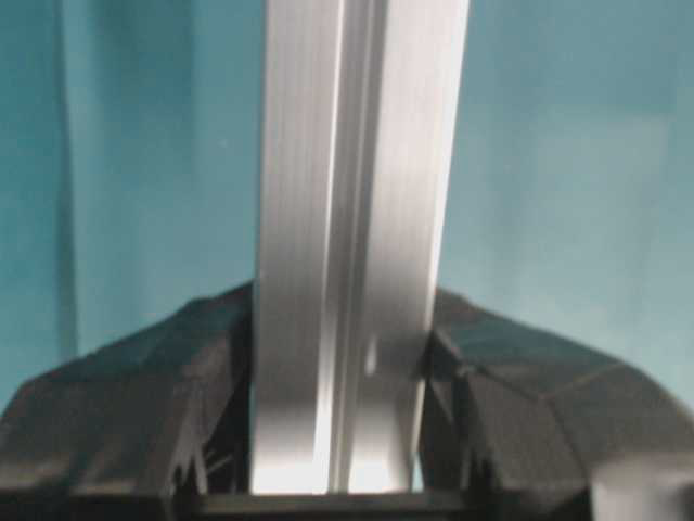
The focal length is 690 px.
The distance from the camera to point (509, 106) is 0.35 metres.
From the viewpoint of this photo, point (653, 365) is 0.38 metres away.
The depth of point (77, 227) is 0.36 metres.
From the lens, point (66, 203) is about 0.36 metres away.
From point (653, 365) to point (77, 227) it is 0.32 metres.
Point (238, 183) lies at roughly 0.36 metres from the camera.
Point (479, 134) lies at roughly 0.36 metres from the camera.
Measured from the camera, point (605, 169) is 0.35 metres away.
